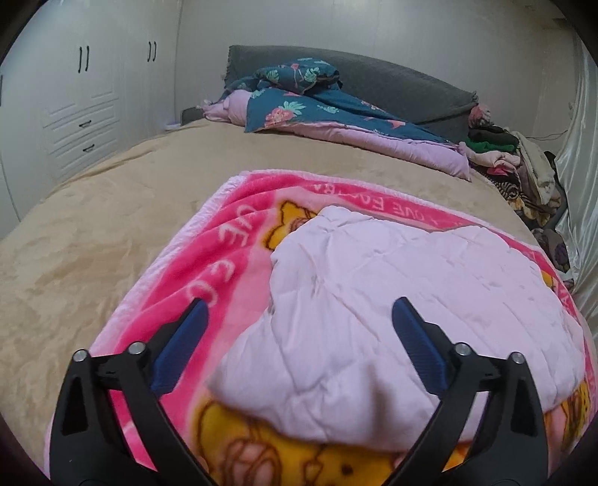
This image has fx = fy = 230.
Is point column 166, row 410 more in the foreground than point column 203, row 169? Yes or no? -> yes
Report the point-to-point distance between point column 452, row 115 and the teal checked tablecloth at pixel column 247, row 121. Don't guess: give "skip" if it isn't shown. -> skip
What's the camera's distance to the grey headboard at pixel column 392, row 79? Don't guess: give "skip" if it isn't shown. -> 1.401 m
